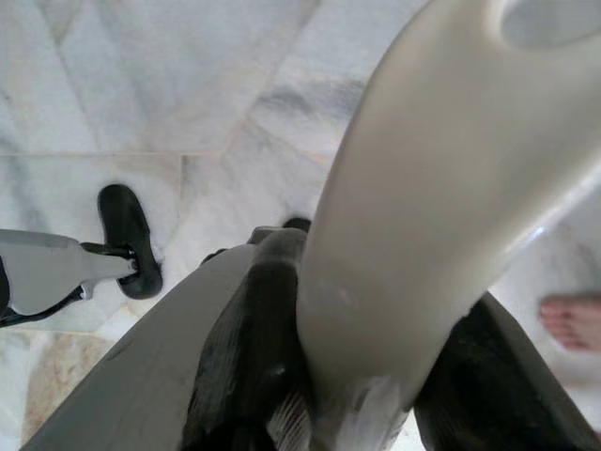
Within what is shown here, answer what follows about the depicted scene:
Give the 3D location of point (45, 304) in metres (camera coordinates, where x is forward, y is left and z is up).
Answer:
(0.379, 0.255, -0.083)

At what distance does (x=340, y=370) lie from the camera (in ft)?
0.20

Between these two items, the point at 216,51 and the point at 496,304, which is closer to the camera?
the point at 496,304

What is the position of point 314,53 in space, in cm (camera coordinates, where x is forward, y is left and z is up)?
(57.3, -2.0, 25.4)

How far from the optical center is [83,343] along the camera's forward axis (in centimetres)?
66.3

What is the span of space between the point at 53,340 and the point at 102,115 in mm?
406

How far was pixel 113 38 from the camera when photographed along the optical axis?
60.3 cm

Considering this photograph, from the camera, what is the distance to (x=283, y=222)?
63.6 centimetres

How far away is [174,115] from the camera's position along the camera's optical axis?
2.001 ft

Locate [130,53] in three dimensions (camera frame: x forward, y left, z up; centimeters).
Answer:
(60.4, 27.2, 26.8)

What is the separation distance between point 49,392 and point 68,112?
508mm

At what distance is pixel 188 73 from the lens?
1.965 feet

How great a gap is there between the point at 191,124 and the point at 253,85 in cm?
11.7

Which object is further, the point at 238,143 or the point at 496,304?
the point at 238,143

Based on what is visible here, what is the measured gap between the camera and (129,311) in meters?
0.63

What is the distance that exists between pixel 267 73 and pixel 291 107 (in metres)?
0.06

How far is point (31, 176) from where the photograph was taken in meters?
0.67

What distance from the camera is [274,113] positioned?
0.59 metres

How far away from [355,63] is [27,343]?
0.74 metres

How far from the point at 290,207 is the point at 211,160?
14.8 centimetres
